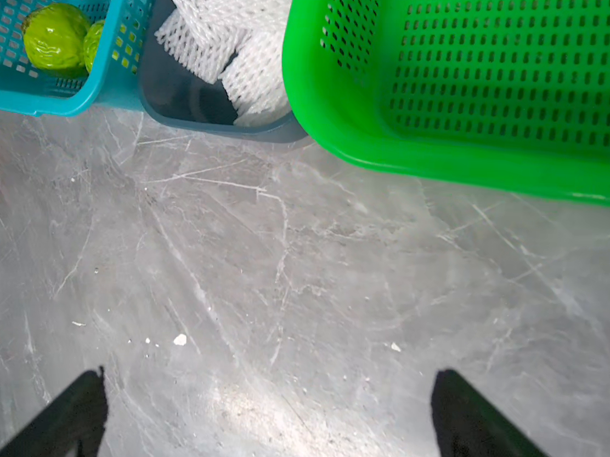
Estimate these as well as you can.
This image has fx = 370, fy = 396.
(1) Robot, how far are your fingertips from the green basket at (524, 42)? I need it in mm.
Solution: 268
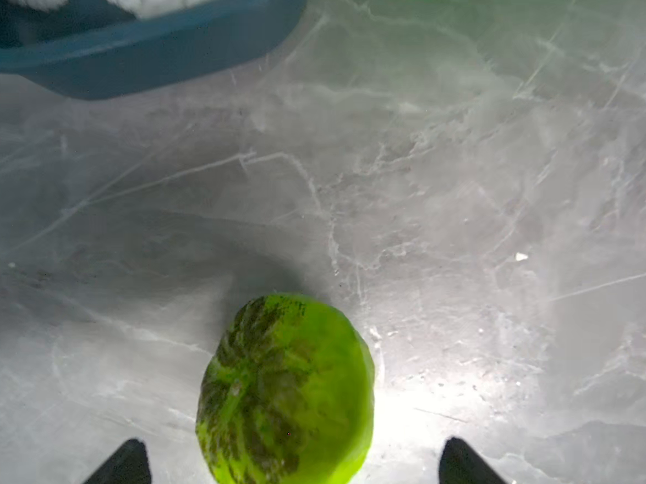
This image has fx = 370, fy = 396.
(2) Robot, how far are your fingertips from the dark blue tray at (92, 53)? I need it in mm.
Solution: 133
